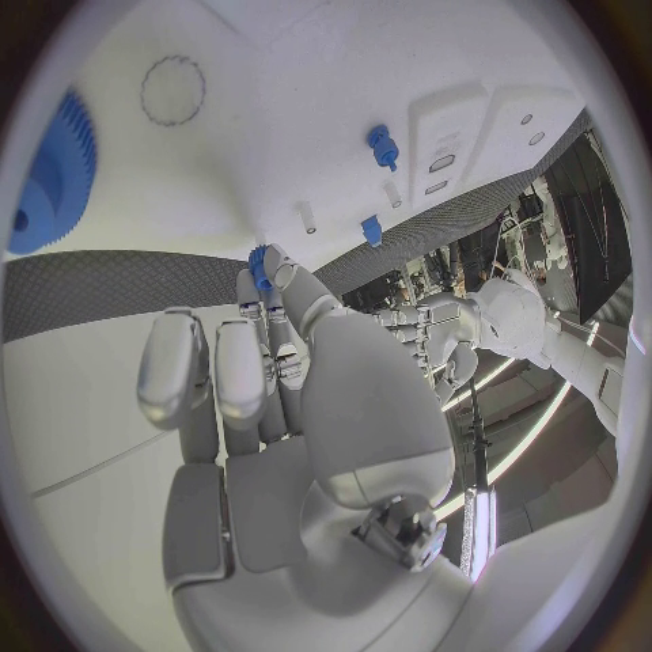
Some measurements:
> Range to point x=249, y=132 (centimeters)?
6.2 cm
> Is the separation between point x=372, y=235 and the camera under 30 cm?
Yes
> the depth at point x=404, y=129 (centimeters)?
8.4 cm
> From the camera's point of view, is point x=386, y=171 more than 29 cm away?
No
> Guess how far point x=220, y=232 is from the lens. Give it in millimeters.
118 mm
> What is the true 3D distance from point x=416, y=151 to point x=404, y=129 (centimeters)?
1.8 cm
